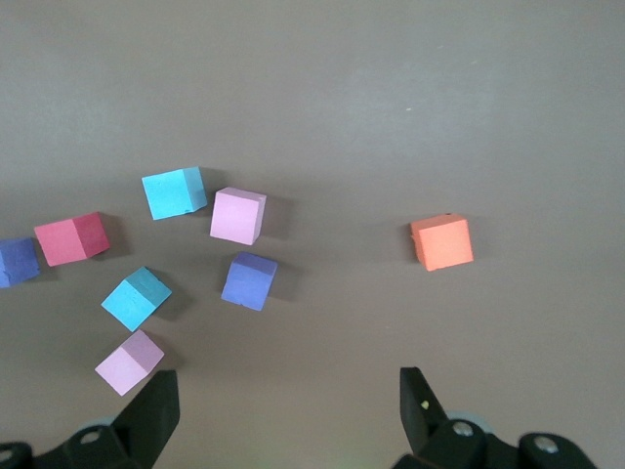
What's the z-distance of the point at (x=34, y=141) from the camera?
0.559 m
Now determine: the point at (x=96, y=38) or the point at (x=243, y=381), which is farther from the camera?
The point at (x=243, y=381)
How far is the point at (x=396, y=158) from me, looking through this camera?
0.535 m
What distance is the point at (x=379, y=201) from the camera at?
0.550 m
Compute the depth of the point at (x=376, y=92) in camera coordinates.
0.516 m
